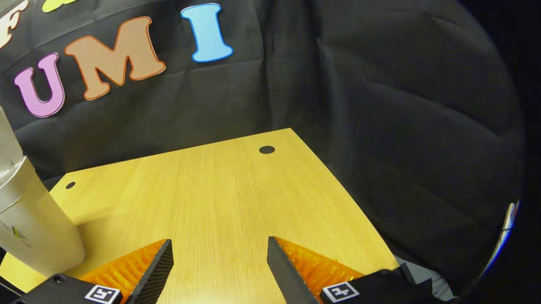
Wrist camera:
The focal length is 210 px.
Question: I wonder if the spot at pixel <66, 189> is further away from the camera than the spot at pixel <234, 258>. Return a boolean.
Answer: True

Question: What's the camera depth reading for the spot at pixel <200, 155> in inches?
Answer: It's about 32.2 inches away.

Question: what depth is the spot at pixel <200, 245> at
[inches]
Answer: 16.2 inches.

